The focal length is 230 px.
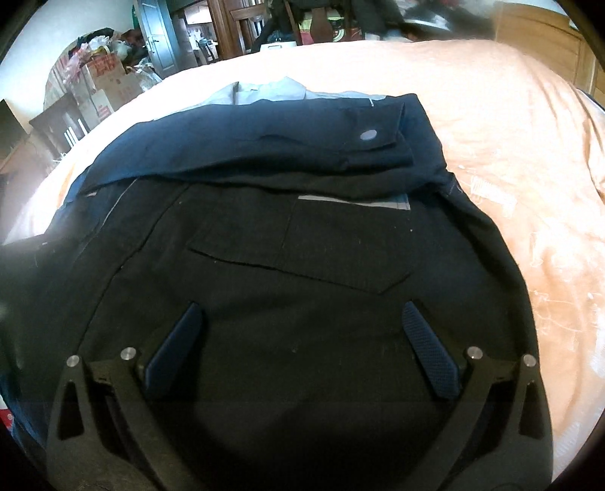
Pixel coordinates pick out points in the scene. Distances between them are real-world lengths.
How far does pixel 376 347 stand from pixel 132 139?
363 mm

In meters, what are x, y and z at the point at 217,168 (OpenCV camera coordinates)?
(-0.062, -0.056, 0.160)

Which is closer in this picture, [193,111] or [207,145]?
[207,145]

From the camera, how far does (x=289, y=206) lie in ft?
0.44

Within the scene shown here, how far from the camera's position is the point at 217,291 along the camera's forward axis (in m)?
0.10

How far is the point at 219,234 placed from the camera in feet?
0.41

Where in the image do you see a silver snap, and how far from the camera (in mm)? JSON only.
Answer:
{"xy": [369, 135], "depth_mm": 164}

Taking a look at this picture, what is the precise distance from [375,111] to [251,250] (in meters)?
0.18

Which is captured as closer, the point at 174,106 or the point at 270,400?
the point at 270,400

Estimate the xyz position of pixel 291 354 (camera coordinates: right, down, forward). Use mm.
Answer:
(-4, 46, 88)

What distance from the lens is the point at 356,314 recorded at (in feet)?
0.30

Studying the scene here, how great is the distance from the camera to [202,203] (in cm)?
14.2

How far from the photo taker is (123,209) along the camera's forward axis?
5.69 inches

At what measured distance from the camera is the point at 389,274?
0.332 feet

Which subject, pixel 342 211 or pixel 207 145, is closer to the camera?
pixel 342 211

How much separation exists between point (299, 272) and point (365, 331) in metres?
0.04

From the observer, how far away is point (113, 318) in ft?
0.31

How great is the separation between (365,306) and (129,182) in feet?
0.71
